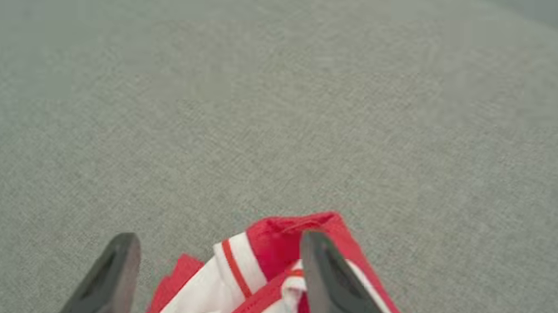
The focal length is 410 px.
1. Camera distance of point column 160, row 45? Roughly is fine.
0.32 meters
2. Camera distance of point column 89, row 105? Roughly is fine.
0.29 meters
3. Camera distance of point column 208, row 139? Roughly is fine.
0.27 meters
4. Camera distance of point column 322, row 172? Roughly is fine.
0.26 meters
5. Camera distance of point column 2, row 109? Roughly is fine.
0.29 meters
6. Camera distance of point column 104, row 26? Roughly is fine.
0.33 meters
